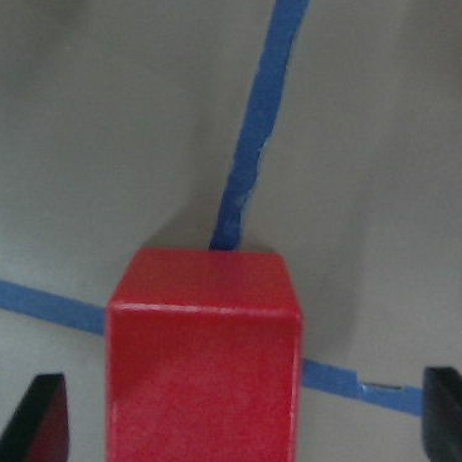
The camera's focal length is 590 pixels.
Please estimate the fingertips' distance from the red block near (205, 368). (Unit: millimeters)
Approximately 19 mm.
